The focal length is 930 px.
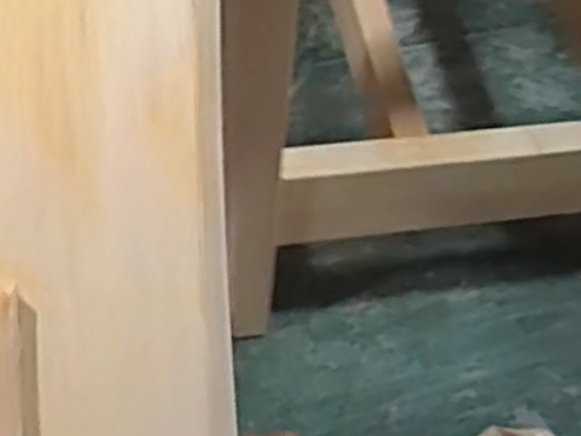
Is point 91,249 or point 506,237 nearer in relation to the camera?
point 91,249

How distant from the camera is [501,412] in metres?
0.74

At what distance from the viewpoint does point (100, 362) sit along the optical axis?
0.27 metres

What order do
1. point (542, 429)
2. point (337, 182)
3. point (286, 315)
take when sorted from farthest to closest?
1. point (286, 315)
2. point (542, 429)
3. point (337, 182)

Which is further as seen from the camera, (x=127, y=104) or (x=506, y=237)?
(x=506, y=237)

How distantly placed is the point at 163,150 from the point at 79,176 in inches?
1.02

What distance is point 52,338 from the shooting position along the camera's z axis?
0.28m

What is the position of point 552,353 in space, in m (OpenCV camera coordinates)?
(0.219, 0.112, 0.783)

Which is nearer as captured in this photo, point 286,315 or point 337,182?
point 337,182

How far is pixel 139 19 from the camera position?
25.4cm

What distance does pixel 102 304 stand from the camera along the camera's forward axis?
0.879ft

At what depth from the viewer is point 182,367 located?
265 mm

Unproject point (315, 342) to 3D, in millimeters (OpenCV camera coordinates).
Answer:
(21, 101, 772)

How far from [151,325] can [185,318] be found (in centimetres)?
1.0

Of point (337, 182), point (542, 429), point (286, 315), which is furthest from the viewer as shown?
point (286, 315)

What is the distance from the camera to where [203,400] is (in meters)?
0.27

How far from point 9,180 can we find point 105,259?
36mm

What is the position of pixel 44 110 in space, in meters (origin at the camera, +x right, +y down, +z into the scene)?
(-0.069, -0.030, 0.261)

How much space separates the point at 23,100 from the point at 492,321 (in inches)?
23.39

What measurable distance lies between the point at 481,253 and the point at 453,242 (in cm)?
3.0

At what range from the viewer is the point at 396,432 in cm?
73.5

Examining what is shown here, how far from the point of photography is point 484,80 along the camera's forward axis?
96.2 centimetres

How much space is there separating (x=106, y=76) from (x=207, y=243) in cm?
5.4
